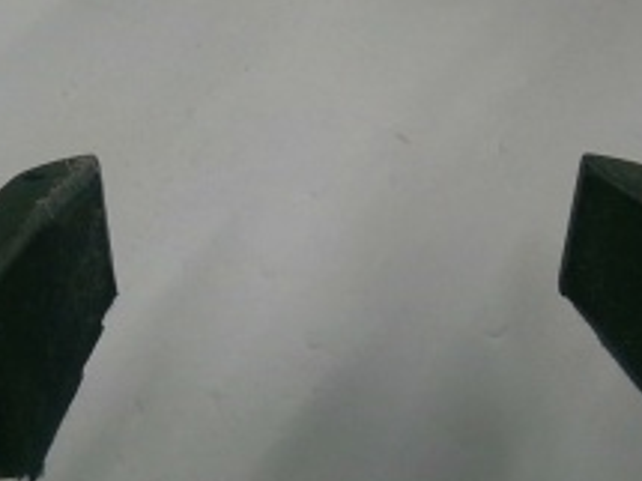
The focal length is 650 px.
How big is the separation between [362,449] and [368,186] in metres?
0.063

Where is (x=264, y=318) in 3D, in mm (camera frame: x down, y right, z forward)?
(17, -13, 143)

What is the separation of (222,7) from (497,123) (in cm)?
10.3

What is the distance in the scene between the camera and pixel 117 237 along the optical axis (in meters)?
0.165

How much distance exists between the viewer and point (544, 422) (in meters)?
0.118

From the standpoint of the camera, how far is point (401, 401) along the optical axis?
126mm

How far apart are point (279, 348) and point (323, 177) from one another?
46mm

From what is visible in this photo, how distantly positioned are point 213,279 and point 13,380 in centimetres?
7.7

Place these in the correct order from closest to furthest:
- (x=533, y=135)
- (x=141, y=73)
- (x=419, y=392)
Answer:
(x=419, y=392) < (x=533, y=135) < (x=141, y=73)

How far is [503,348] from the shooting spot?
0.418ft

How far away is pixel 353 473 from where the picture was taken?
0.394 ft

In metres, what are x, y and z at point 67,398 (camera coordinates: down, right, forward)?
(0.023, -0.036, 0.091)

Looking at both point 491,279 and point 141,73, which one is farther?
point 141,73

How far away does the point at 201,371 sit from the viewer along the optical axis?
0.455ft

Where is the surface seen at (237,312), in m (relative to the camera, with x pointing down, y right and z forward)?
(0.016, -0.019, 0.145)

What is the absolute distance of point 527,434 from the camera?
118 mm

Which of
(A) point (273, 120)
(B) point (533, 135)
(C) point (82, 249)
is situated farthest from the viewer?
(A) point (273, 120)

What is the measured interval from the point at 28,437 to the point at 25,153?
134 millimetres

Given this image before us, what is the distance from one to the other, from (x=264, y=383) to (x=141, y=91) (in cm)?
10.6

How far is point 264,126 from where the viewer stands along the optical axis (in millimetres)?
176

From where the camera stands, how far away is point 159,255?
15.9 cm

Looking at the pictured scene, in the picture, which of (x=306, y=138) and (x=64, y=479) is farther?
(x=306, y=138)

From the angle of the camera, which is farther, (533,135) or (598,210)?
(533,135)
